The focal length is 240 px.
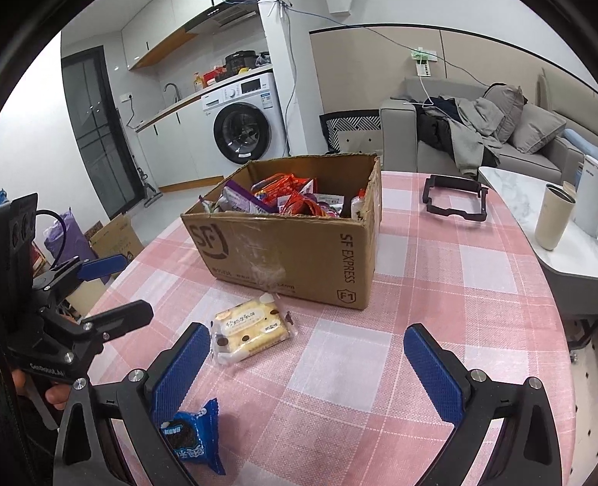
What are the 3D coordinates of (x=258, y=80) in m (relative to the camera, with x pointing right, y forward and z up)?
(-0.301, 1.408, 1.196)

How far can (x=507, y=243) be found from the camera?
26.3 cm

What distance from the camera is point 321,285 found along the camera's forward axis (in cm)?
23.4

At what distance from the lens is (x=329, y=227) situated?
183 mm

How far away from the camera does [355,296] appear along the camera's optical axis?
0.23 m

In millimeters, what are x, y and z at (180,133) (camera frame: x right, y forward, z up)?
(-1193, 1977, 1118)

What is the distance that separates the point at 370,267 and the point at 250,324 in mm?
133

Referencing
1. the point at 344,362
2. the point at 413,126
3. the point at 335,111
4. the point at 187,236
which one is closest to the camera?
the point at 344,362

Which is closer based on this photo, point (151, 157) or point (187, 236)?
point (187, 236)

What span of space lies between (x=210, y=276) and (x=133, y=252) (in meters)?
1.60

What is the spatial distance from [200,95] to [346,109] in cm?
131.4

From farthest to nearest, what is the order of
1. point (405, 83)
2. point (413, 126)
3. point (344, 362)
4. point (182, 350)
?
point (405, 83) → point (413, 126) → point (344, 362) → point (182, 350)

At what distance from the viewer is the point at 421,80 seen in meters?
1.36

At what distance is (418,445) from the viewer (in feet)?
0.38

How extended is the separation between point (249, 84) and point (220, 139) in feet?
1.77

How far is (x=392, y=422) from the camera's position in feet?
0.46

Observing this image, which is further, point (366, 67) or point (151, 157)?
point (151, 157)

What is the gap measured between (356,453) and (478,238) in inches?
13.22

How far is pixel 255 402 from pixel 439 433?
0.17m

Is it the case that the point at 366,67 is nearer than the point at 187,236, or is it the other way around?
the point at 187,236

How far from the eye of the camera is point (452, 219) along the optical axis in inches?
13.21

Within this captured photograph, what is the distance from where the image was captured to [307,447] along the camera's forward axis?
13.5cm

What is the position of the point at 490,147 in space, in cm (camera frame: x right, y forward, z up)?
(108.3, 93.4, 57.5)
